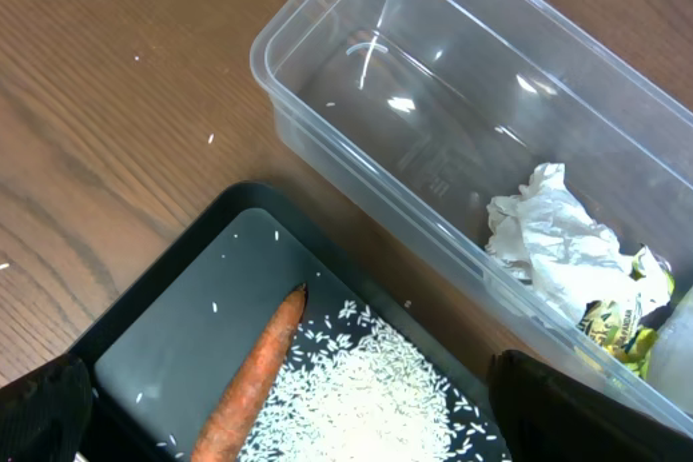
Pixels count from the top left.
1. Assuming x increases rightward, does the carrot have a larger x-coordinate than the image's centre pixel?
no
2. The carrot should sit in the middle of the final image. Trimming is not allowed, only adding canvas: which side, right or left?
left
